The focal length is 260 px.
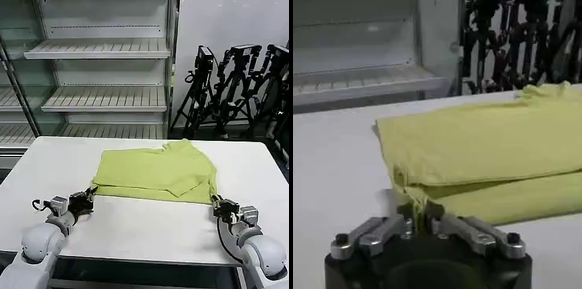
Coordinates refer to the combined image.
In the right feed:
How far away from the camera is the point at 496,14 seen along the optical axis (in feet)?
3.685

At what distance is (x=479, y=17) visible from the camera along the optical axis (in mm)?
1142

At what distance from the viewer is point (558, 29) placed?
1424mm

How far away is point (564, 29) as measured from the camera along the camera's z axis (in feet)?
4.677

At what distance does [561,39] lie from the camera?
1.436 m
